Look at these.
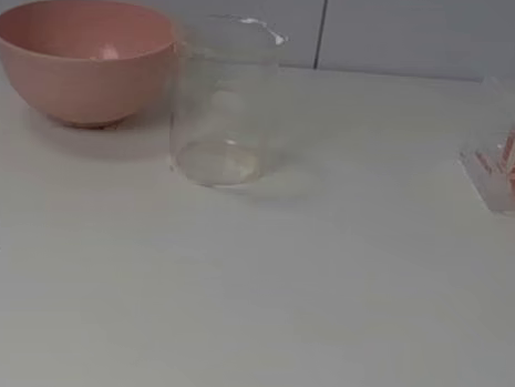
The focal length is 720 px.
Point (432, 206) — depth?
0.531 metres
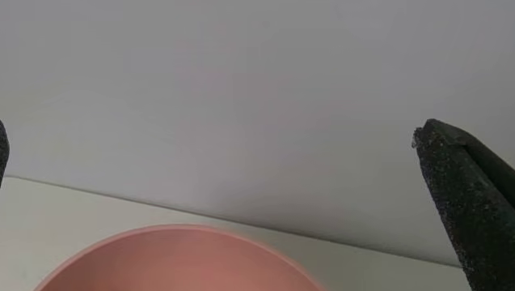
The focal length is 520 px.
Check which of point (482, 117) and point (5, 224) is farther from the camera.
Point (5, 224)
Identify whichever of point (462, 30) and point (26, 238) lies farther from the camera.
Point (26, 238)
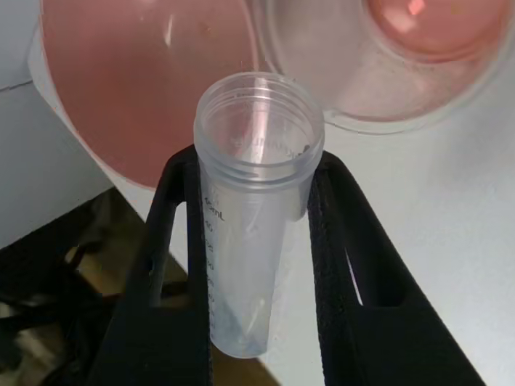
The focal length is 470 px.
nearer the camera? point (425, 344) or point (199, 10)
Point (425, 344)
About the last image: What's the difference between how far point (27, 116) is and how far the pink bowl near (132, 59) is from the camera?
0.166 metres
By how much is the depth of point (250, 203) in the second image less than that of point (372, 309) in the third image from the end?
0.093 metres
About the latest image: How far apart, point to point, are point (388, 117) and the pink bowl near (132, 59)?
0.166 metres
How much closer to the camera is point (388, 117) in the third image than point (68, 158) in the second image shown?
0.053 metres
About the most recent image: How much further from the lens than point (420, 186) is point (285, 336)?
0.108 metres
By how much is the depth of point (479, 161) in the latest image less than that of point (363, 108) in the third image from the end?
0.404 metres
